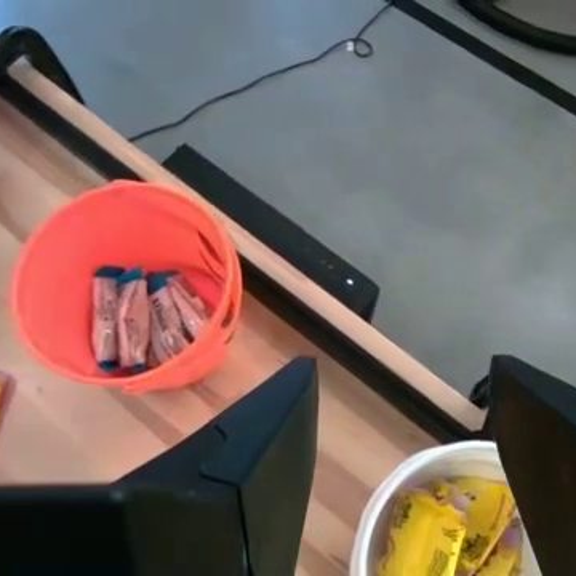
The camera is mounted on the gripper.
Operator: In the camera image, if the gripper moves a little to the left, is it moving toward or away from the glossy yellow packet at [485, 493]?
(A) away from (B) toward
Robot: A
Operator: To line up the gripper with the glossy yellow packet at [485, 493], which way, right or left, should the glossy yellow packet at [485, 493] be moved in the camera's view?
(A) right (B) left
Robot: B
